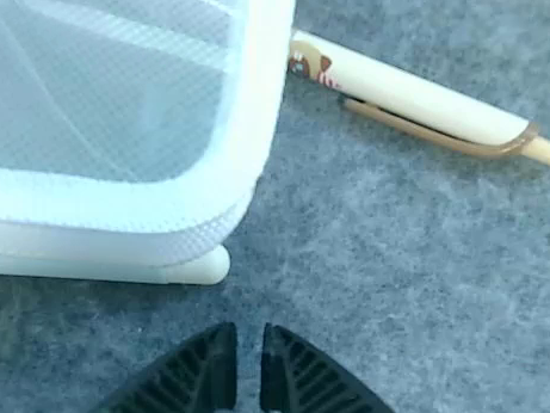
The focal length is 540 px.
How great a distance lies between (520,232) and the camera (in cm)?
14.0

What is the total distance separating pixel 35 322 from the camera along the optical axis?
13.6 centimetres

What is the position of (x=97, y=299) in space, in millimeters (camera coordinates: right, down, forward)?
(-46, 24, 137)

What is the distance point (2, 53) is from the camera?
0.151 meters

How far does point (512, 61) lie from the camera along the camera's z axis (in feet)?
0.492

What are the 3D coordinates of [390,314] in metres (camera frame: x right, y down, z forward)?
(0.029, 0.028, 0.136)

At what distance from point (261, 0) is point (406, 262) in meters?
0.072

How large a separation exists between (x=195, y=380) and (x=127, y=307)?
0.131 ft

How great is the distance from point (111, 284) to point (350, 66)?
0.083 metres

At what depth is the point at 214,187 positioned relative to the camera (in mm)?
99

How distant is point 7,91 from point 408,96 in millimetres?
108

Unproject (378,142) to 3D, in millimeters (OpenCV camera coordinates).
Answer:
(28, -17, 146)

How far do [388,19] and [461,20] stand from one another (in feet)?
0.066

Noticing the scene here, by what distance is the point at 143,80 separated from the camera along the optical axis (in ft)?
0.490

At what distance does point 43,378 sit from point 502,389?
114 mm

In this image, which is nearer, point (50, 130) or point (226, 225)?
point (226, 225)

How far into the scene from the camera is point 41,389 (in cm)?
13.3

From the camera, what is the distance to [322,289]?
137 millimetres

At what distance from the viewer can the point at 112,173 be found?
143 mm

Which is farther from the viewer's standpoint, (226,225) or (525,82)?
(525,82)

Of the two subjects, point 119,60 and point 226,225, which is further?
point 119,60
